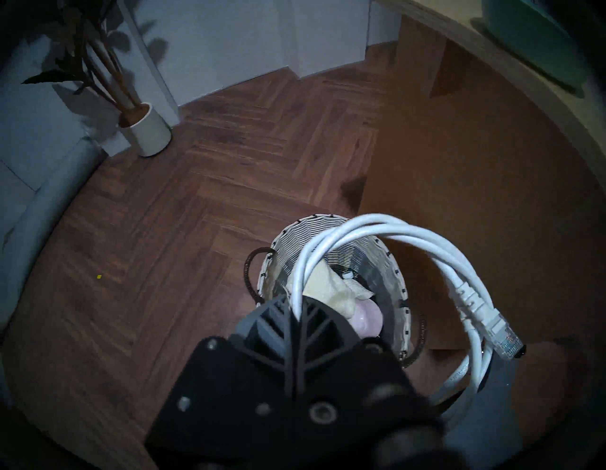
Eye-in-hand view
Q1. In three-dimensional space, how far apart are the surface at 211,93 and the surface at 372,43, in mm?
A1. 1248

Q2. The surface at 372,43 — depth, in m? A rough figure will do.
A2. 1.52

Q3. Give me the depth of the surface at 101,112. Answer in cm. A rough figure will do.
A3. 103

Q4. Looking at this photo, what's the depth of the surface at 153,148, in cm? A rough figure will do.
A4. 116

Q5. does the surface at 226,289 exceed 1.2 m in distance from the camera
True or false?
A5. false

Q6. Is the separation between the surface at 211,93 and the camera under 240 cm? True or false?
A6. true

